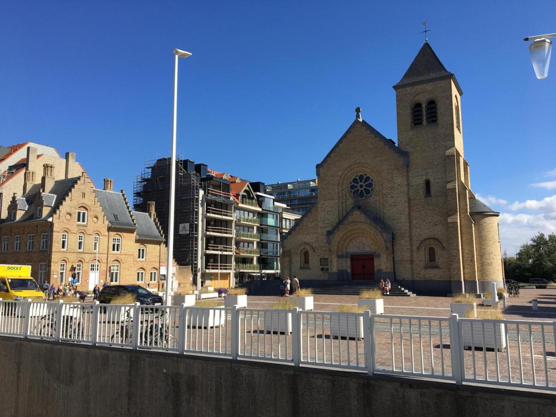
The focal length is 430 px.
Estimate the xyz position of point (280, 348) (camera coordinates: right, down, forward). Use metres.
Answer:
(0.06, 2.96, 9.00)

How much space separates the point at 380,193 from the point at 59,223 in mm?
29873

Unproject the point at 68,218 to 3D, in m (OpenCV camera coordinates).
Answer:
(-20.21, 0.92, 41.03)

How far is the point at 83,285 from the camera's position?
1629 inches

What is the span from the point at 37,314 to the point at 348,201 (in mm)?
30362

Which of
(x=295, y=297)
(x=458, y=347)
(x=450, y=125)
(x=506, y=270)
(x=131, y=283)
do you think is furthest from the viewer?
(x=506, y=270)

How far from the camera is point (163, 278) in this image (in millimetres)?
45219

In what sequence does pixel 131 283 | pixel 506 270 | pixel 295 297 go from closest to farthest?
1. pixel 295 297
2. pixel 131 283
3. pixel 506 270

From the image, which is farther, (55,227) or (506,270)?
(506,270)

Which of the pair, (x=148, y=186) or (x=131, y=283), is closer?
(x=131, y=283)

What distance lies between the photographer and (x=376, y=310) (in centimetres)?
1630

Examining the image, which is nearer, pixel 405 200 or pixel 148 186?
pixel 405 200

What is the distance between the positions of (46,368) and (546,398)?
36.1ft

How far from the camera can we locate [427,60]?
127 ft

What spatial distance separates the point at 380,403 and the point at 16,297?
2352 centimetres

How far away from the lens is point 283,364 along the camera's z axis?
7.69 meters

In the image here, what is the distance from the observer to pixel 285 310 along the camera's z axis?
786cm

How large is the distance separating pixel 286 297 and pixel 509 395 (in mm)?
23328

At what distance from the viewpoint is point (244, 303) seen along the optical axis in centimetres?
1986

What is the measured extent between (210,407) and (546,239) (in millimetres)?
72484

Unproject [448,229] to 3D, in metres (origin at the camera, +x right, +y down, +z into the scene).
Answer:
(13.60, 1.68, 33.97)

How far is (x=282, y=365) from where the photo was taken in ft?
25.0

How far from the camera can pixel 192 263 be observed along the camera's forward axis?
52469 millimetres
